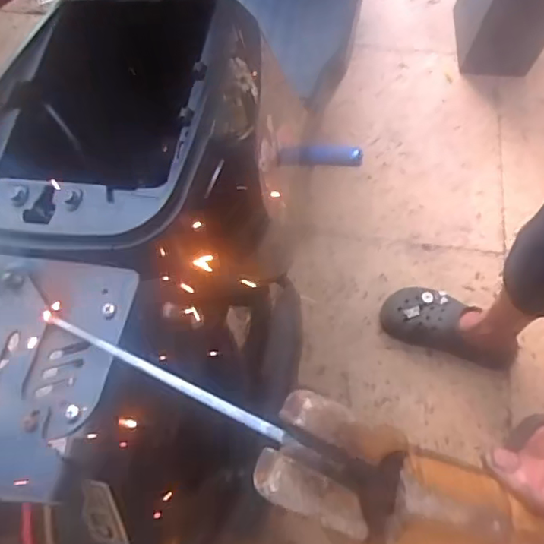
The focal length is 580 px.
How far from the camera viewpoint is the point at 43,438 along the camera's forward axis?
0.437m

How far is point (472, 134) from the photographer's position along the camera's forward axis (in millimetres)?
1221

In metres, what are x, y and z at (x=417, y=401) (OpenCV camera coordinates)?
(0.259, 0.225, 1.061)

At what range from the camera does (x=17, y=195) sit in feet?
1.736

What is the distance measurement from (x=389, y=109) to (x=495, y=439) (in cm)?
69.2

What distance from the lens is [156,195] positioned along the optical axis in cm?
49.3

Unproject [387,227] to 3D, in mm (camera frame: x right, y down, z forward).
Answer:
(236, -94, 1181)

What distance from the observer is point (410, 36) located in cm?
129.9

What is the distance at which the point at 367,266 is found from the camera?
1153 mm

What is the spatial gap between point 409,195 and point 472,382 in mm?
388

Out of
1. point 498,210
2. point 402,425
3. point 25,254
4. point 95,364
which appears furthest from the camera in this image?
point 498,210

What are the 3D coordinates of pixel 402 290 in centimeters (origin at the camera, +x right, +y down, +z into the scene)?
(24.5, 3.1, 109.6)

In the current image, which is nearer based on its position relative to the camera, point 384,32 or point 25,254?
point 25,254

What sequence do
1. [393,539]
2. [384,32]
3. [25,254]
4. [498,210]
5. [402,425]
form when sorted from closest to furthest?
[393,539]
[25,254]
[402,425]
[498,210]
[384,32]

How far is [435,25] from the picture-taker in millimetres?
1301

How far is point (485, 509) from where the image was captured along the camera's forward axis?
0.919 feet

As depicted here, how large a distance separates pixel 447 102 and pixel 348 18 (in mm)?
399

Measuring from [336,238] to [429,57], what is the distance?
0.480m

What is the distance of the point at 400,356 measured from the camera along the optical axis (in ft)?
3.558

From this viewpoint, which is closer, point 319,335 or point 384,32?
point 319,335

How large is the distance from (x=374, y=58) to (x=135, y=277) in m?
1.001

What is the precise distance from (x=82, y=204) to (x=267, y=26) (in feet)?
1.721

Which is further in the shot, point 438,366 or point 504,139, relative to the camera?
point 504,139
